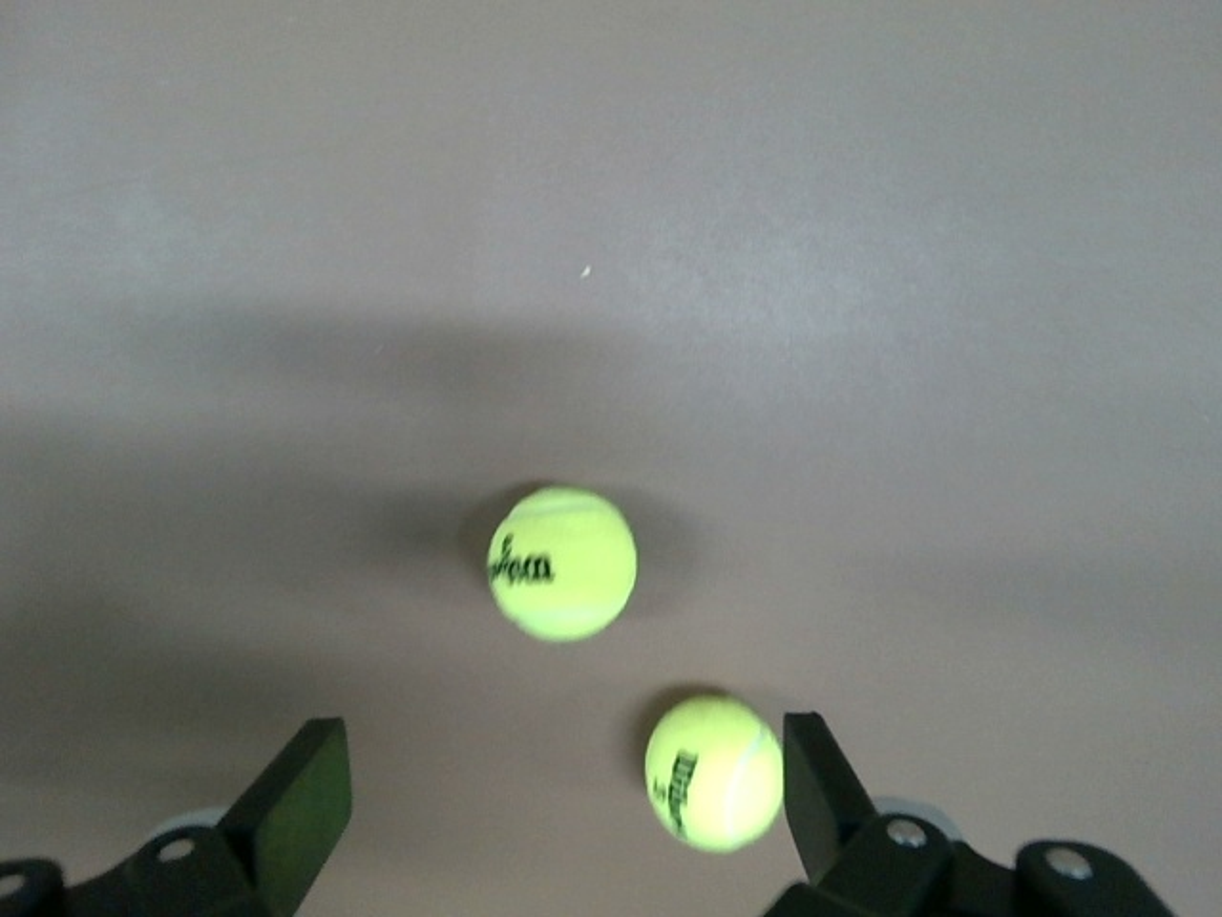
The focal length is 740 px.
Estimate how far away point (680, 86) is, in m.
0.34
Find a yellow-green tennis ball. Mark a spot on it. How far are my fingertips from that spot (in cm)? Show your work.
Where the fingertips would meet: pixel (566, 730), depth ~ 16.4 cm
Yellow-green tennis ball: pixel (562, 554), depth ~ 31.3 cm
Forward = object depth - fingertip depth = 31.3 - 16.4 = 14.9 cm
Right of the fingertips ~ -1.1 cm
Down from the fingertips ~ -2.0 cm
Total distance = sqrt(forward**2 + right**2 + down**2) = sqrt(14.9**2 + (-1.1)**2 + (-2.0)**2) = 15.1 cm
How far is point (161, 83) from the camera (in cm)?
33.5
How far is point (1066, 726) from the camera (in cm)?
39.5
